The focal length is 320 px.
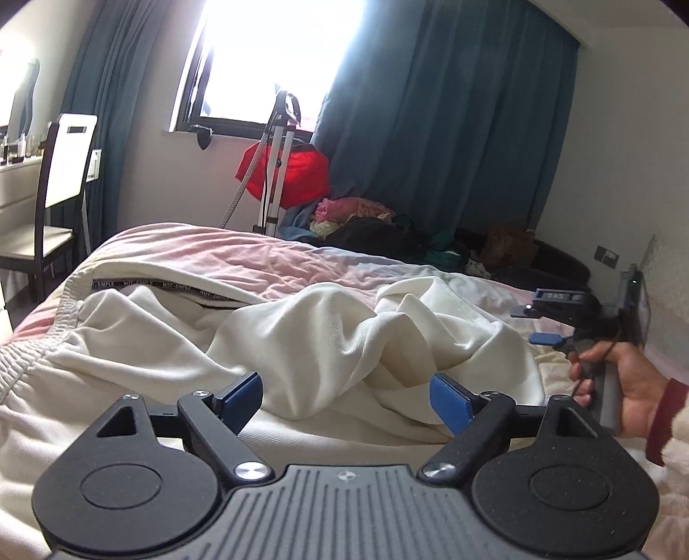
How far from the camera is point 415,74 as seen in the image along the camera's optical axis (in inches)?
55.03

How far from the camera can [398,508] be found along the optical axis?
0.162 feet

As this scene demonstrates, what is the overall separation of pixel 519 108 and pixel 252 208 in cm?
174.4

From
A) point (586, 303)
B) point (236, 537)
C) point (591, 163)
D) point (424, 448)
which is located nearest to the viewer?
point (236, 537)

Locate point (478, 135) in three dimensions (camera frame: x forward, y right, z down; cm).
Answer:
(159.5, 76.9, -96.6)

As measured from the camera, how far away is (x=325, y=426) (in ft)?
0.81

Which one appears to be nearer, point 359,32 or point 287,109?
point 287,109

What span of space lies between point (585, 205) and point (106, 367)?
222.8 centimetres

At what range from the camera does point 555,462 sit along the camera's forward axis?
55mm

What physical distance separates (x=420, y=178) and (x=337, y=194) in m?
0.50

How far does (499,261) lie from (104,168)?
231.6 centimetres

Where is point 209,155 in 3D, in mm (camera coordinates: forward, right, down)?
(1495, -747, -782)

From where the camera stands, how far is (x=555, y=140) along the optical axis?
1659 millimetres

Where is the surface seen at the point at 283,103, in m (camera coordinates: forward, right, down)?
(0.977, -0.231, -0.706)

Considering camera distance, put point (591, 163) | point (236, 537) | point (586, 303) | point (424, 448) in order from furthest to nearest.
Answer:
1. point (591, 163)
2. point (586, 303)
3. point (424, 448)
4. point (236, 537)

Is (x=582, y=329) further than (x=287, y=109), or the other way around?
(x=287, y=109)

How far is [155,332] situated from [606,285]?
6.475ft

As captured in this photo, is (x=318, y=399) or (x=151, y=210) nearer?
(x=318, y=399)

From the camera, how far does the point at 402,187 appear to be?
1.70 meters

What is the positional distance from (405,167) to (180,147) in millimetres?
1258

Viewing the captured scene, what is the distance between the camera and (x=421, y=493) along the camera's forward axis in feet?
0.17

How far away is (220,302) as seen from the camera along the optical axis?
14.81 inches

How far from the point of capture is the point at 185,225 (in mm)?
596
